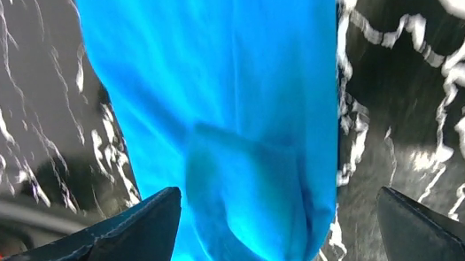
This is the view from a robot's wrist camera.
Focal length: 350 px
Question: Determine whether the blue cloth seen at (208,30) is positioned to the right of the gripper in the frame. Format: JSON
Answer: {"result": false}

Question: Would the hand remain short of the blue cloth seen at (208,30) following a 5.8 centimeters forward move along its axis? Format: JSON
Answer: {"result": true}

